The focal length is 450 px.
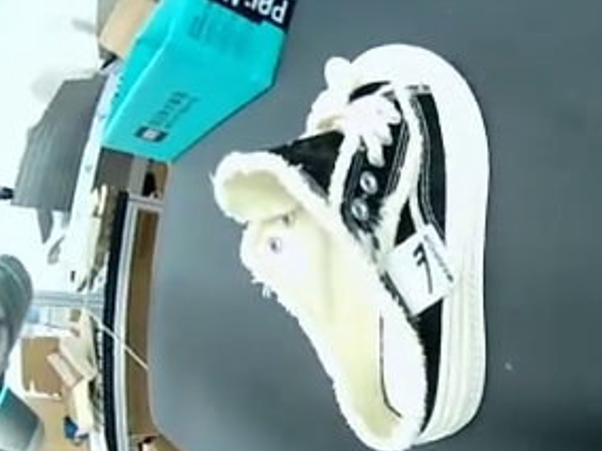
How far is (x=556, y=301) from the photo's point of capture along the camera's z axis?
0.648ft

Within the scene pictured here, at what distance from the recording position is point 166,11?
0.691 meters

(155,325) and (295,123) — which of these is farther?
(155,325)

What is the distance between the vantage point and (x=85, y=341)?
1.374m

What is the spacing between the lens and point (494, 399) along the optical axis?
0.213 m

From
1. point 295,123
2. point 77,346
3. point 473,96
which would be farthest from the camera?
point 77,346

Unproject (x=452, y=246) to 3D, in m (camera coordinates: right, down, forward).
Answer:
(0.080, 0.011, 0.225)

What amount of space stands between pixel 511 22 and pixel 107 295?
4.376ft

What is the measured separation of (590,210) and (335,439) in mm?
245

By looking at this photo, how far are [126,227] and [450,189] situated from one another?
130.7 cm

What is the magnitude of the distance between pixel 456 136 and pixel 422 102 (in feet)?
0.096

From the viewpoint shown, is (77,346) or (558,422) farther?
(77,346)

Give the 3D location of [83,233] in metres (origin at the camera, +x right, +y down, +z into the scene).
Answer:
(-0.805, -0.005, 1.495)

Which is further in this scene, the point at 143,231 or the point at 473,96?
the point at 143,231

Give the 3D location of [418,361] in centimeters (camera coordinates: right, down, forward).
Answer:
(5.5, 6.5, 20.0)

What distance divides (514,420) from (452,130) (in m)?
0.169

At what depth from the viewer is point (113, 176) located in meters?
1.649

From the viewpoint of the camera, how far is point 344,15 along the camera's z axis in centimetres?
44.4

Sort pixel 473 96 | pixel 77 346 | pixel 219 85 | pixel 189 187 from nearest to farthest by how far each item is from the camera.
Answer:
pixel 473 96 < pixel 219 85 < pixel 189 187 < pixel 77 346

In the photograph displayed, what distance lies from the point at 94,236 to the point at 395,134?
53.71 inches

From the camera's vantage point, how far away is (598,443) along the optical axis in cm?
15.9

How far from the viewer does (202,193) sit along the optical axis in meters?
0.635

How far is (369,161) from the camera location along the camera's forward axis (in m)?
0.223
